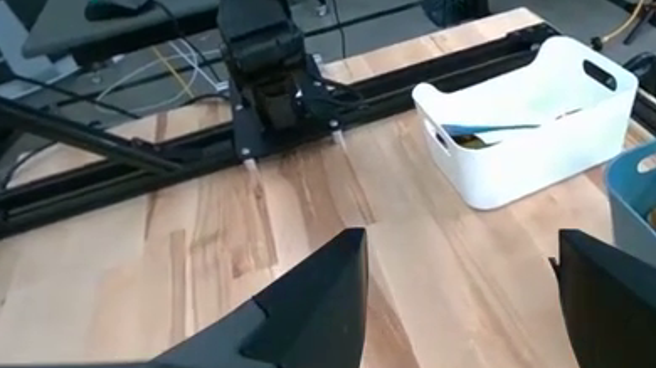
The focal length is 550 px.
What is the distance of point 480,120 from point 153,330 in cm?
37.8

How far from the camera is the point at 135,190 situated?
67.2cm

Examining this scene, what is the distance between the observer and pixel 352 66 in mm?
788

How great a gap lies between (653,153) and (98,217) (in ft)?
1.899

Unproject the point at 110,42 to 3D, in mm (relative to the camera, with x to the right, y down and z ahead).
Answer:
(-356, -238, 965)

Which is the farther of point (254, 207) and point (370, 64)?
point (370, 64)

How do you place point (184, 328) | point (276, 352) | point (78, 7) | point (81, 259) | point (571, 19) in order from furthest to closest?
point (571, 19) → point (78, 7) → point (81, 259) → point (184, 328) → point (276, 352)

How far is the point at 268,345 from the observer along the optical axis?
6.5cm

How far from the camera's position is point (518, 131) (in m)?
0.585

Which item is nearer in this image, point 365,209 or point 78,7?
point 365,209

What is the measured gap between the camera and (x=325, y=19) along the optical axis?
9.990 ft

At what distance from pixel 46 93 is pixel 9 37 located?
0.642 ft

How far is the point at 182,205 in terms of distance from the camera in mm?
641

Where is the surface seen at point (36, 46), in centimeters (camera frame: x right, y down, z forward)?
(-46.3, -22.5, 95.1)

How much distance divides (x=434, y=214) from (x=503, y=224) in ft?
0.224

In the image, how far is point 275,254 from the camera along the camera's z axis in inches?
21.35

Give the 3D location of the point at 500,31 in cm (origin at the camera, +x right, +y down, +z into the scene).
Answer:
(25.2, -22.4, 75.9)

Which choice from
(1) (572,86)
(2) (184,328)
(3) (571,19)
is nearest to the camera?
(2) (184,328)

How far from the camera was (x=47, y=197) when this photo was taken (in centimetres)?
69.4

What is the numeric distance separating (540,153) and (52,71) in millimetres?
1855

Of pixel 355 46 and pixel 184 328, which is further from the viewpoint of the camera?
pixel 355 46

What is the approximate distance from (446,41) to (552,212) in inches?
14.73

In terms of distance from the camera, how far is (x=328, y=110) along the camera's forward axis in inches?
26.65
